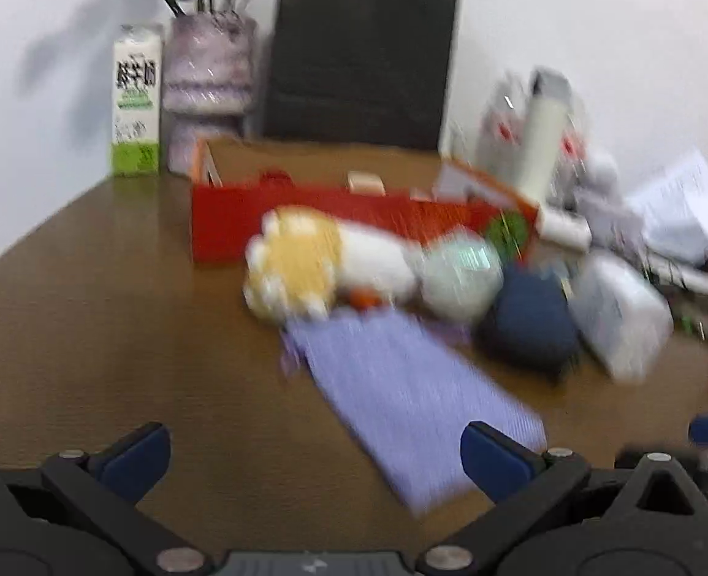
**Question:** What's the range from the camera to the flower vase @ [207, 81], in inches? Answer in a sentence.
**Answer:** From where the picture was taken, the flower vase @ [207, 81] is about 21.8 inches away.

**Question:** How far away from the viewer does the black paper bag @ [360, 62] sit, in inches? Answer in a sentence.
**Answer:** The depth of the black paper bag @ [360, 62] is 23.0 inches.

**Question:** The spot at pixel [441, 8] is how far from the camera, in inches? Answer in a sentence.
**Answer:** Looking through the camera, the spot at pixel [441, 8] is about 21.6 inches away.

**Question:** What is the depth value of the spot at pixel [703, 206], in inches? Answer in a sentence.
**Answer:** The z-distance from the camera to the spot at pixel [703, 206] is 24.4 inches.

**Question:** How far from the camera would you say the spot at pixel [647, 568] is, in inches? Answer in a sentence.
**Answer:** The spot at pixel [647, 568] lies at roughly 1.9 inches from the camera.

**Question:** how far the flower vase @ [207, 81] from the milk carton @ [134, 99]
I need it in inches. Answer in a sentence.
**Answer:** In the real scene, the flower vase @ [207, 81] and the milk carton @ [134, 99] are separated by 4.7 inches, point to point.

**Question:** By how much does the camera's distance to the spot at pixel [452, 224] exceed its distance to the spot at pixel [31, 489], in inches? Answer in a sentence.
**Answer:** The depth gap between the spot at pixel [31, 489] and the farther spot at pixel [452, 224] is 13.1 inches.

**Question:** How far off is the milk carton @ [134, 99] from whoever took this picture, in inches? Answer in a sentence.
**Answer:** From the look of it, the milk carton @ [134, 99] is 22.5 inches from the camera.

